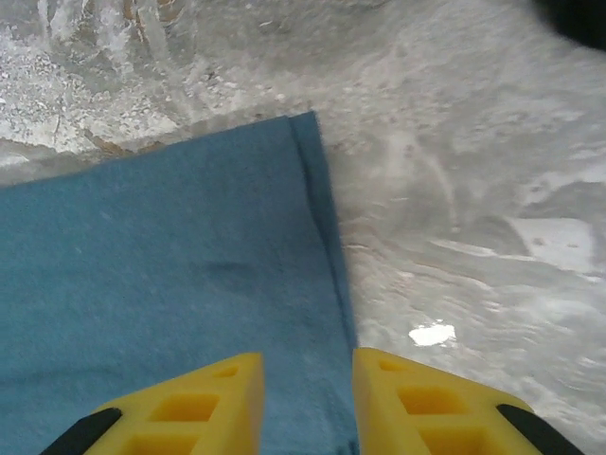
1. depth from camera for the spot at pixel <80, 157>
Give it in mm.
137 mm
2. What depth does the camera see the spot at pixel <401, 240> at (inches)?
5.5 in
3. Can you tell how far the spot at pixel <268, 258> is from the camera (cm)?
14.1 cm
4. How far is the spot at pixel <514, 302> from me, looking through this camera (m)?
0.142 m
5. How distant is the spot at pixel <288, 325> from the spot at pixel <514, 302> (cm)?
8.8 cm
